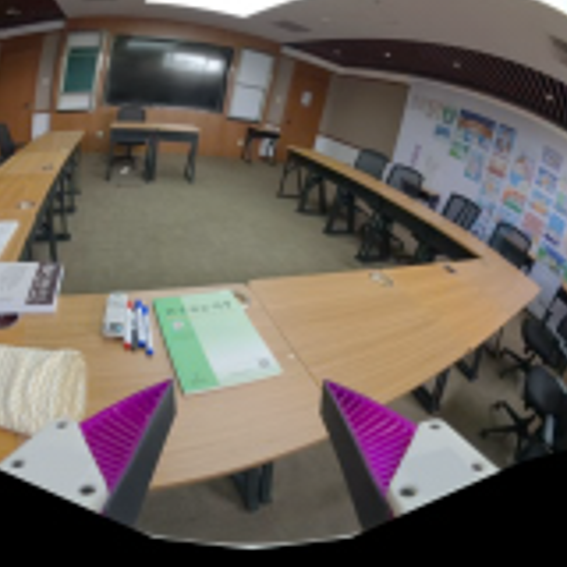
[INFO] range delta the curved wooden table seen at (352, 327) minus the spot at pixel (139, 341): 0.26 m
[INFO] depth of the green sheet seen at (214, 338): 0.64 m
[INFO] the white box seen at (8, 288) distance to camera: 0.52 m
[INFO] viewer distance to the screen seen at (168, 72): 4.23 m
[INFO] viewer distance to the cream towel seen at (8, 384): 0.35 m
